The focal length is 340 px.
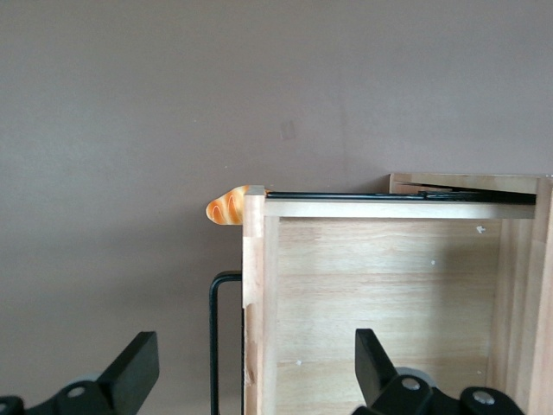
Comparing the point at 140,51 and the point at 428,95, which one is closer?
the point at 140,51

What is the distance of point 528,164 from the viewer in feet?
1.94

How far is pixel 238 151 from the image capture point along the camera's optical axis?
556 mm

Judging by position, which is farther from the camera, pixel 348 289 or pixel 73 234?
pixel 73 234

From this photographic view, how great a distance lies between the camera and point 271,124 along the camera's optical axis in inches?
21.80

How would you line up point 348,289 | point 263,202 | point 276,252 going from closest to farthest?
point 263,202 → point 276,252 → point 348,289

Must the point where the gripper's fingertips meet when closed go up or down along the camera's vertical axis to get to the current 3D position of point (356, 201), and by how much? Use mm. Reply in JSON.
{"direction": "up", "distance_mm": 63}

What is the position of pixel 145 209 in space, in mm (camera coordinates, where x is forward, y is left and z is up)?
(558, 223, 5)

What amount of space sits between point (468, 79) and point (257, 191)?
482 mm

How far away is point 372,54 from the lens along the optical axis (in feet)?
1.80

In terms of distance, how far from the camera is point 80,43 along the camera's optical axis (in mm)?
519

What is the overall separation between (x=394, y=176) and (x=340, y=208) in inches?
11.90

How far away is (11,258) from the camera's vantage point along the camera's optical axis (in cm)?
55.3

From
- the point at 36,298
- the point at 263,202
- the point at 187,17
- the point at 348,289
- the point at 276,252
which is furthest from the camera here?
the point at 36,298

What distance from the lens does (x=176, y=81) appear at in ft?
1.76

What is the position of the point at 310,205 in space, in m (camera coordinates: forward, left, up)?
(0.297, -0.028, 0.006)

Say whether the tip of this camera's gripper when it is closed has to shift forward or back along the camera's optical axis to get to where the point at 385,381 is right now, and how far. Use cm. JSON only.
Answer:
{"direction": "back", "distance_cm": 5.4}

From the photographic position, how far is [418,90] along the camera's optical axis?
0.56 metres

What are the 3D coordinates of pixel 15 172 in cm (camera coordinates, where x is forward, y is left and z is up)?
(53.7, 42.5, 6.5)

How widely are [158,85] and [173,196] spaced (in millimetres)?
180

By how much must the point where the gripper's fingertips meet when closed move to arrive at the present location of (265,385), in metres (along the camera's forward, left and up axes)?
(0.141, 0.000, -0.105)

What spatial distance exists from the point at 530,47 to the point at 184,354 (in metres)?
0.80

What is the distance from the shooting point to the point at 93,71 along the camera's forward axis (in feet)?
1.72

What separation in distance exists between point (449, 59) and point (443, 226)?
1.131ft

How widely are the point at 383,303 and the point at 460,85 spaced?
41.4 centimetres

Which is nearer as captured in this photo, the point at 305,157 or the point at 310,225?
the point at 310,225

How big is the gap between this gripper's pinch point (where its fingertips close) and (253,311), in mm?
114
